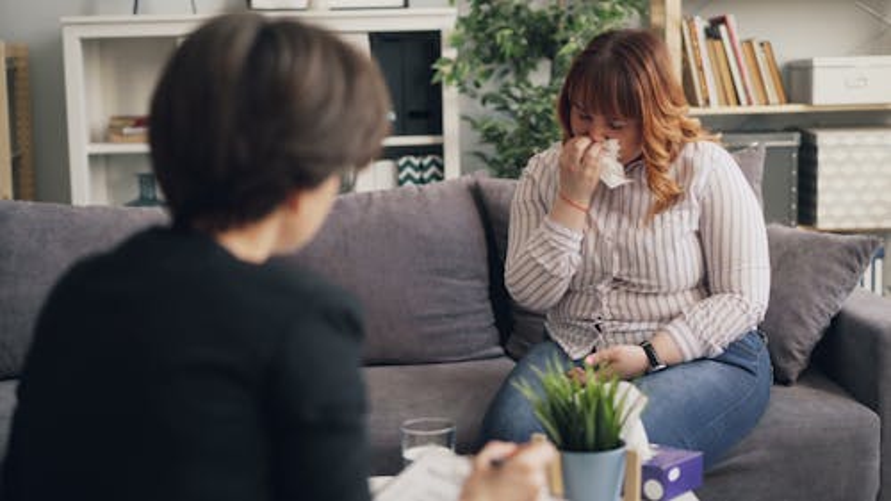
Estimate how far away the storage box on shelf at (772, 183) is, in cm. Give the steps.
Edges: (770, 131), (770, 223)
True size ≈ 27.0 cm
Apparent size = 223 − 131 = 92 px
Focal length ≈ 1270 px
Depth = focal length × true size / apparent size = 1270 × 27.0 / 92 = 372.7 cm
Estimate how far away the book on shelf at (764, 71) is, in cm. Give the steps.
Edges: (756, 39), (775, 104)
True size ≈ 20.1 cm
Apparent size = √((775 − 756)² + (104 − 39)²) = 68 px
Depth = focal length × true size / apparent size = 1270 × 20.1 / 68 = 375.4 cm
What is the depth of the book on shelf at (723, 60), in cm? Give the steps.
Edges: (713, 26), (734, 105)
True size ≈ 24.1 cm
Apparent size = √((734 − 713)² + (105 − 26)²) = 82 px
Depth = focal length × true size / apparent size = 1270 × 24.1 / 82 = 373.3 cm
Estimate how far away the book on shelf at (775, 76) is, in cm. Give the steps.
Edges: (764, 39), (785, 103)
True size ≈ 19.7 cm
Apparent size = √((785 − 764)² + (103 − 39)²) = 67 px
Depth = focal length × true size / apparent size = 1270 × 19.7 / 67 = 373.4 cm
